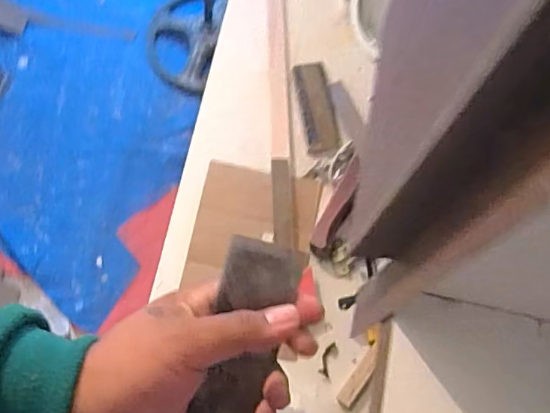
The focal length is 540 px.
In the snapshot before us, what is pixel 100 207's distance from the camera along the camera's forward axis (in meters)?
1.840

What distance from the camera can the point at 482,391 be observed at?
24.9 cm

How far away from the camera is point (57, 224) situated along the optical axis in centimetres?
175.3

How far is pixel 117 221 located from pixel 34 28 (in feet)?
2.620

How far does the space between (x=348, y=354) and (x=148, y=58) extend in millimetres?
1493

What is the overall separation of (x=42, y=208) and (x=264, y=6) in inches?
41.93

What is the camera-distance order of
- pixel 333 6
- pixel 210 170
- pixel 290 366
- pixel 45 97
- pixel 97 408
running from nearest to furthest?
pixel 97 408
pixel 290 366
pixel 210 170
pixel 333 6
pixel 45 97

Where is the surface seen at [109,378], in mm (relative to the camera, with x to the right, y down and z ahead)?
(-80, 83, 244)

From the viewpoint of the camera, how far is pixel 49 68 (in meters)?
1.966

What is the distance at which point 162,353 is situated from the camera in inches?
9.68

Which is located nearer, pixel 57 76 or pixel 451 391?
pixel 451 391

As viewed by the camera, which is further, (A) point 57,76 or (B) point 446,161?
(A) point 57,76

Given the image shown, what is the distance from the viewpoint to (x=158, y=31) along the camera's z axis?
6.628 ft

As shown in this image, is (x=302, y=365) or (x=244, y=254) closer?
(x=244, y=254)

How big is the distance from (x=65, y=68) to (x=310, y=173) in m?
1.384

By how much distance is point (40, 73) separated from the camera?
195.5 cm

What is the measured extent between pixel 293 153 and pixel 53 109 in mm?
1298

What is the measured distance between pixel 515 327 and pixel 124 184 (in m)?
1.731

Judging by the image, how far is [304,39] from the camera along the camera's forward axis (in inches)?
41.82

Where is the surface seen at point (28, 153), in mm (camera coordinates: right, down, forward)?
(-887, -193, 1861)

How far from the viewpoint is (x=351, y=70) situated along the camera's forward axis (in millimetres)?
1040

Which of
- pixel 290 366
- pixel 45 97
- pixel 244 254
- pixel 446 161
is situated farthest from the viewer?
pixel 45 97

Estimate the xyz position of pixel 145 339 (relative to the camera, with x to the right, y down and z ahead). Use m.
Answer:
(-0.063, 0.065, 0.253)
